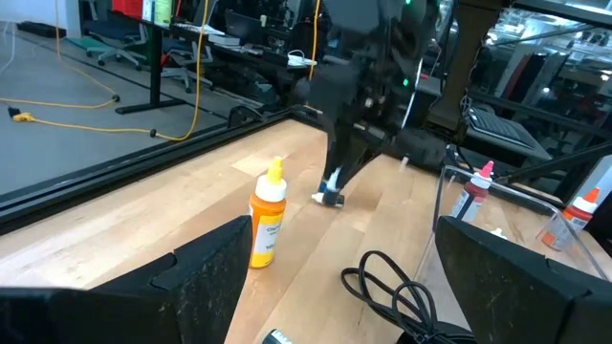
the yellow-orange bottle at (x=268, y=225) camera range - 30.0 cm
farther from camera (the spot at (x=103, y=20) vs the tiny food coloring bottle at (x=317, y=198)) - The spot at (x=103, y=20)
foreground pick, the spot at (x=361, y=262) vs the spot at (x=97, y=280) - The spot at (x=97, y=280)
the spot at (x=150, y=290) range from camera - 6.0 cm
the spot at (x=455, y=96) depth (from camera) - 63.8 cm
